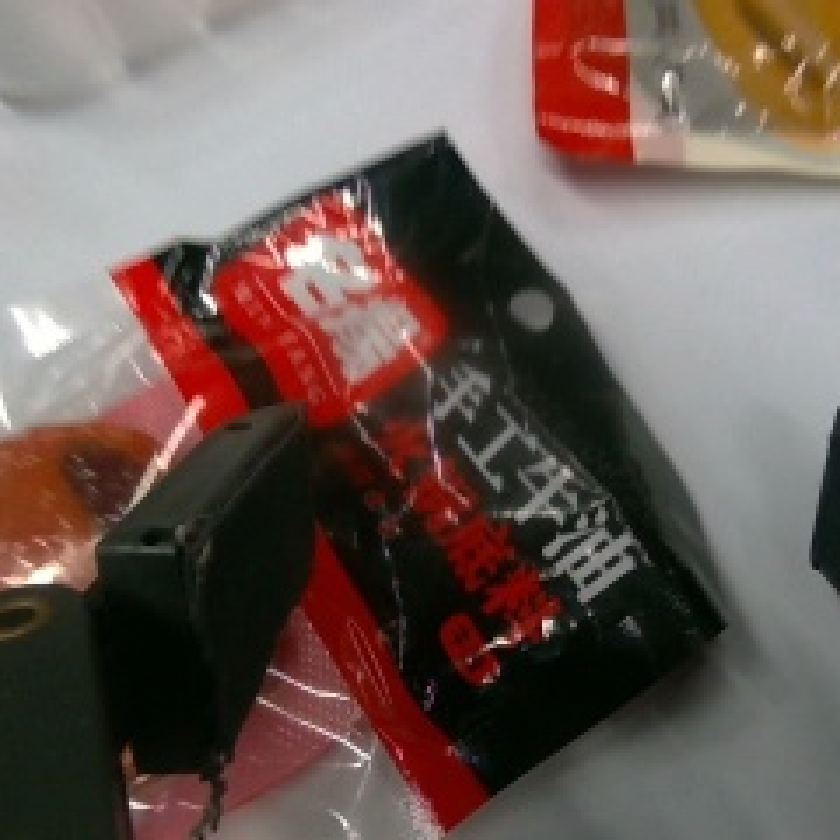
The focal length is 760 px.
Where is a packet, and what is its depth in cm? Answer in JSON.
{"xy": [509, 603], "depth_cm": 10.6}
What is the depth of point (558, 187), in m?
0.17
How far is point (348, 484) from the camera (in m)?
0.12
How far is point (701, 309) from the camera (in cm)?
14.7
